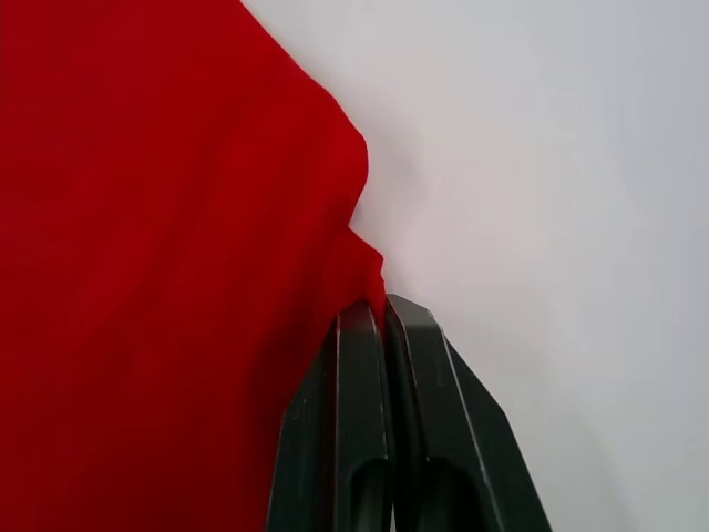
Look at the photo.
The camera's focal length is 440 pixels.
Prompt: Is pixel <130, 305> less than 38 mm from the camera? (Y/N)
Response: N

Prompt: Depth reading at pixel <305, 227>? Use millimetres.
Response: 98 mm

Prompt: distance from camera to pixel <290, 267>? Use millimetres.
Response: 96 mm

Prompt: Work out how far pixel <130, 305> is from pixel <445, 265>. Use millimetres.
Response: 73 mm

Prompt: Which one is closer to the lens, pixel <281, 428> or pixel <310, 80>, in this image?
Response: pixel <281, 428>

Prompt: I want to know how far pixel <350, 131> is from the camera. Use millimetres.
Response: 106 mm

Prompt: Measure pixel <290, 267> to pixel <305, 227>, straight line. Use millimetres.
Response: 10 mm

